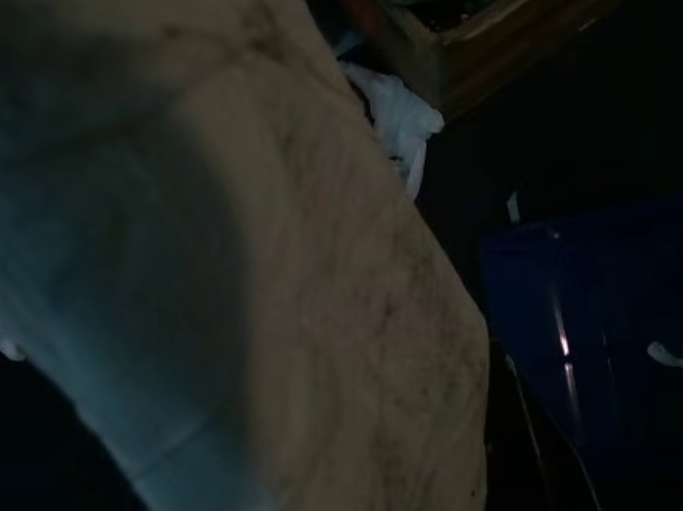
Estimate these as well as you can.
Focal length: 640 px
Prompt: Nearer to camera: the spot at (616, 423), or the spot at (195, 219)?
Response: the spot at (195, 219)

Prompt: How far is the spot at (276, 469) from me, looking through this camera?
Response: 0.085 meters

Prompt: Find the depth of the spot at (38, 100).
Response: 0.080 meters

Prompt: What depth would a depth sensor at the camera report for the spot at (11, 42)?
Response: 0.080 meters

